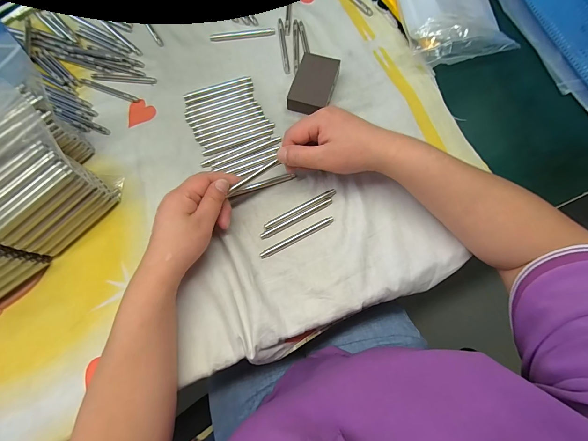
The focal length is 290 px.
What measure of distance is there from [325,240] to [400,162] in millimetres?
117

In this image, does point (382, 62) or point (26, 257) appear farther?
point (382, 62)

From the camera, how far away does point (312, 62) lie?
0.37 meters

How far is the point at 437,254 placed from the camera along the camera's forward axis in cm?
32.6

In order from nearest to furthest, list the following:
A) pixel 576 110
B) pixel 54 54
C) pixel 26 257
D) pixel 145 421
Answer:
pixel 145 421 < pixel 26 257 < pixel 576 110 < pixel 54 54

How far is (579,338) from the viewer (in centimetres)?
20.0

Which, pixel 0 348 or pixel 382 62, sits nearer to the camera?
pixel 0 348

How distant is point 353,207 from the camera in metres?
0.34

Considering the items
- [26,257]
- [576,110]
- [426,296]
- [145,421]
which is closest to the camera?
[145,421]

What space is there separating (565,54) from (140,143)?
0.58 meters

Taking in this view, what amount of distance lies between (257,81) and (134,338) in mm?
343

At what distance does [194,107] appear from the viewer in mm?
391

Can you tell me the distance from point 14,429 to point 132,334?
18.6 centimetres

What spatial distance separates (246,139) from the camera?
0.38 metres

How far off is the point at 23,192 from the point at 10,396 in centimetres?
21.5

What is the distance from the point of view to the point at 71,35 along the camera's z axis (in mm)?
431

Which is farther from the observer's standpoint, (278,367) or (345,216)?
(278,367)

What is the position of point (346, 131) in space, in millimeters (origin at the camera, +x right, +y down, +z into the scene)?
(51, -88, 286)

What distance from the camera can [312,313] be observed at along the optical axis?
313mm

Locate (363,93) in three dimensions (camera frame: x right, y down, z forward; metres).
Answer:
(0.092, -0.168, 0.386)

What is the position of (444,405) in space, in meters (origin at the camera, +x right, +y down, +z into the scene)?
(0.113, 0.138, 0.217)

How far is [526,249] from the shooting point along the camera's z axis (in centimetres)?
27.2

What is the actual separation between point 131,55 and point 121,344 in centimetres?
39.2
